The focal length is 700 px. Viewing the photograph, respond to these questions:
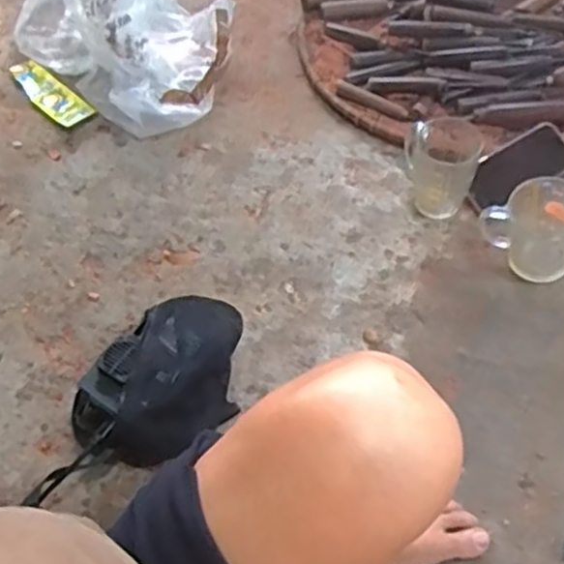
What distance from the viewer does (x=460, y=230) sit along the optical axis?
88.3 cm

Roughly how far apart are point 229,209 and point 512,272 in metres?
0.363

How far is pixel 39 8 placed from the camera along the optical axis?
3.399ft

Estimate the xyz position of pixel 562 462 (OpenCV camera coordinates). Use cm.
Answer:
(28.6, 18.4, 72.0)

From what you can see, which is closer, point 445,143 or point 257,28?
point 445,143

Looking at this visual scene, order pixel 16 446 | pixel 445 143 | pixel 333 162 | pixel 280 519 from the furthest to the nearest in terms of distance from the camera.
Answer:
pixel 333 162 → pixel 445 143 → pixel 16 446 → pixel 280 519

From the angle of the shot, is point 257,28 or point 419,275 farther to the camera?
point 257,28

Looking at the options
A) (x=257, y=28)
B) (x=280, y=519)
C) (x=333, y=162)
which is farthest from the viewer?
(x=257, y=28)

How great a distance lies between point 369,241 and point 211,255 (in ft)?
0.654

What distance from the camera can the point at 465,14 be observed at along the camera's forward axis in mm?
1017

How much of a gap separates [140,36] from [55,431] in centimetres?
57.5

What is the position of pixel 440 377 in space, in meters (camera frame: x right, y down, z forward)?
(0.175, 0.105, 0.774)

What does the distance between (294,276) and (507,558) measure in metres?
0.383

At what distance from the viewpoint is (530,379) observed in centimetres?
76.6

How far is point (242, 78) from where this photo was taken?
103.2 centimetres

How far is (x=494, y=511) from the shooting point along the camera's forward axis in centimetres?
70.7

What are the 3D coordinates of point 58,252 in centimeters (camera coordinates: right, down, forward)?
(-28.0, -3.8, 87.2)

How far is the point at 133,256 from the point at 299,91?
0.351 meters

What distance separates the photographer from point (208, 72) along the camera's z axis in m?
0.975

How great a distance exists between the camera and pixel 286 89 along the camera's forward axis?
1011 millimetres

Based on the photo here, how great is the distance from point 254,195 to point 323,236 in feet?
0.369

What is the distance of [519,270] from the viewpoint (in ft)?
2.761
